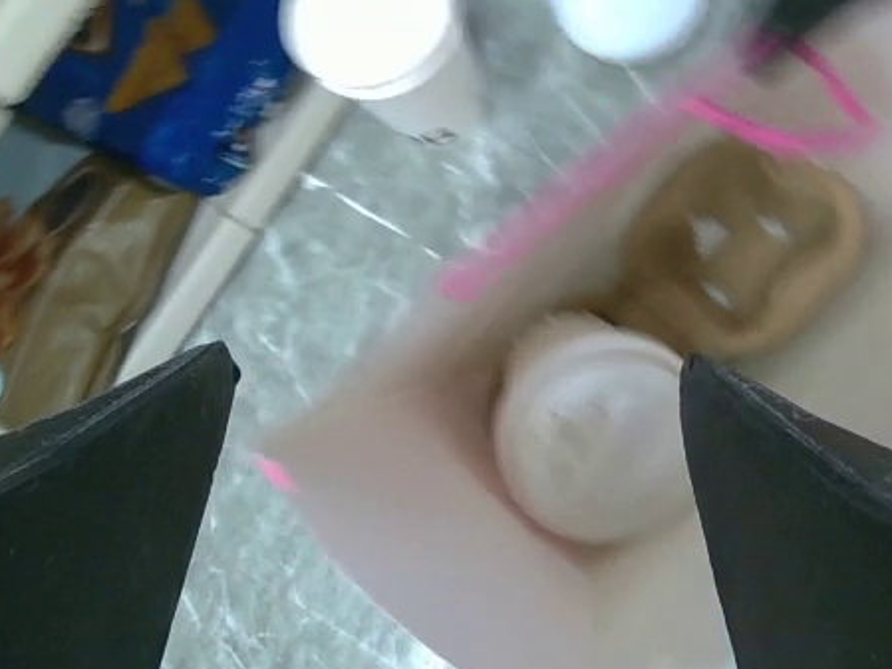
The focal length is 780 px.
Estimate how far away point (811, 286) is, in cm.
37.1
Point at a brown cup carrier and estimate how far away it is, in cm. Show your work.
Location: (740, 249)
Endpoints: (641, 212), (834, 297)
Span in pixels = sqrt((834 - 641)**2 + (297 - 212)**2) = 211 px
True span ~ 10.2 cm
Depth = focal length * true span / span in pixels = 780 * 10.2 / 211 = 37.7 cm
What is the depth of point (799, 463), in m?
0.093
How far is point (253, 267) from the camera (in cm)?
53.3
